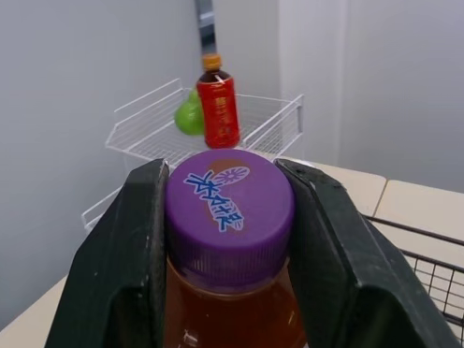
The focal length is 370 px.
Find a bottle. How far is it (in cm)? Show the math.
Pixel: (214, 85)
Endpoints: (202, 102), (234, 98)
Size in pixels = sqrt((234 - 202)**2 + (102 - 98)**2) = 32 px
Real size ~ 5.1 cm
Distance from the camera = focal length * real size / size in pixels = 370 * 5.1 / 32 = 59.0 cm
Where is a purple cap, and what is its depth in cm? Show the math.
Pixel: (229, 197)
Endpoints: (230, 149), (230, 292)
Size in pixels = 292 - 149 = 143 px
Real size ~ 3.4 cm
Distance from the camera = focal length * real size / size in pixels = 370 * 3.4 / 143 = 8.8 cm
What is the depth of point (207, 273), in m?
0.076
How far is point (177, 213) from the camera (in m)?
0.080
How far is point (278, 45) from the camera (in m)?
0.912
